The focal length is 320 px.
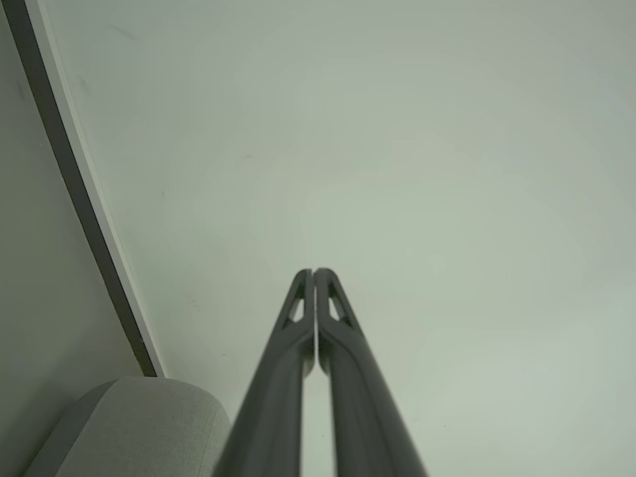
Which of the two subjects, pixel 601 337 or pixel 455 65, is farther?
pixel 601 337

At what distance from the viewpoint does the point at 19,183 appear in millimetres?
531

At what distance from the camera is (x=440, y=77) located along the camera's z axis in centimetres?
54.9

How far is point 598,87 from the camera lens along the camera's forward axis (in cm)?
54.8

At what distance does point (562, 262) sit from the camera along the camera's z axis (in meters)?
0.717

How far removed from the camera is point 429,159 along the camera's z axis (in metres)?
0.616

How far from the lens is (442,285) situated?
0.756 metres

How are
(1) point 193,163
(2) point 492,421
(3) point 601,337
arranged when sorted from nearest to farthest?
(1) point 193,163, (3) point 601,337, (2) point 492,421

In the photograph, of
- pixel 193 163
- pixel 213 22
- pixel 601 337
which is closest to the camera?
pixel 213 22

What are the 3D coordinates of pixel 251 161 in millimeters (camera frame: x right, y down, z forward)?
(-126, -147, 618)

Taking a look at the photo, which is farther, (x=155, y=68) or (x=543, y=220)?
(x=543, y=220)

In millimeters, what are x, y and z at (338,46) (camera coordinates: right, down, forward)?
(33, -309, 528)

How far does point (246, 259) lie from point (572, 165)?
67.9 centimetres

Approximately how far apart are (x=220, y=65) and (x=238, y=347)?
0.674 metres

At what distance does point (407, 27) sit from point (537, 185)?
386 millimetres

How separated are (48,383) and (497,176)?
964 mm

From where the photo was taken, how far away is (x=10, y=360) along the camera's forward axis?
0.504m

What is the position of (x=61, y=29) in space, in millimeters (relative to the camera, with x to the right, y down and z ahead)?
(-422, -346, 507)

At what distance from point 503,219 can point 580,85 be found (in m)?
0.262

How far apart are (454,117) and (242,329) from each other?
2.230ft

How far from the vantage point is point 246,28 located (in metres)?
0.514

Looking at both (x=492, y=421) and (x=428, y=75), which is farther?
(x=492, y=421)

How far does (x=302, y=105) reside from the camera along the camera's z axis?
0.570 m
